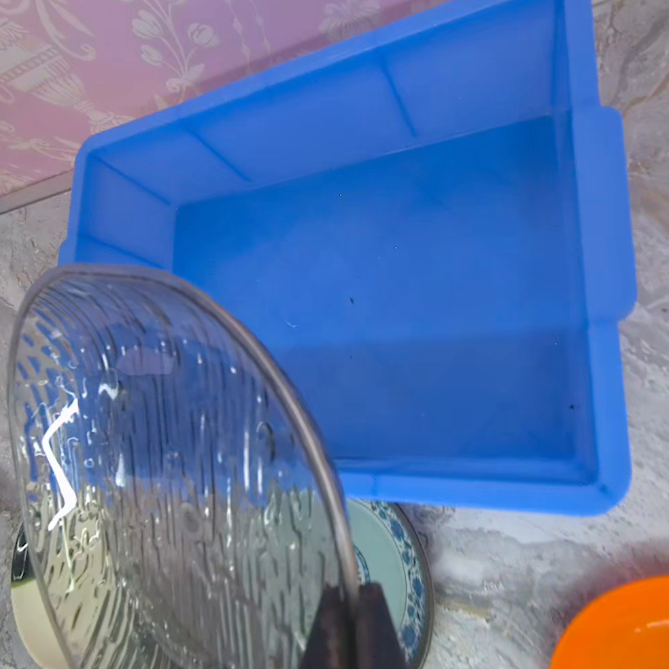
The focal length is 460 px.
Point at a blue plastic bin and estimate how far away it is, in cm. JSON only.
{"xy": [387, 195], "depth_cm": 34.7}
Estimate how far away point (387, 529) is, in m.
0.31
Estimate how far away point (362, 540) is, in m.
0.32
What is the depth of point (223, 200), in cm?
41.5
